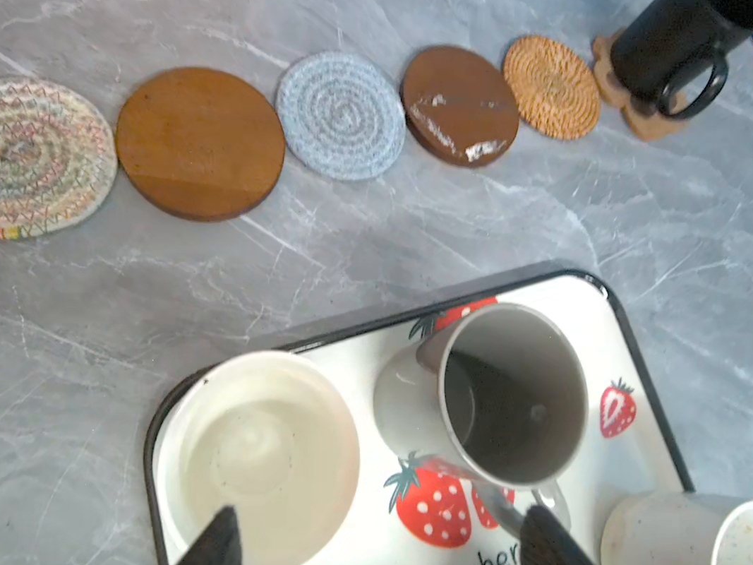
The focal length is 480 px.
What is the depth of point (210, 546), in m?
0.08
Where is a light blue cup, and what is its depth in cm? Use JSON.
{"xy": [257, 441], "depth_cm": 28.5}
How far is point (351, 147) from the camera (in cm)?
36.7
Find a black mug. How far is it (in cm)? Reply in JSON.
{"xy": [704, 15], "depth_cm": 40.2}
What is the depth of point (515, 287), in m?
0.36
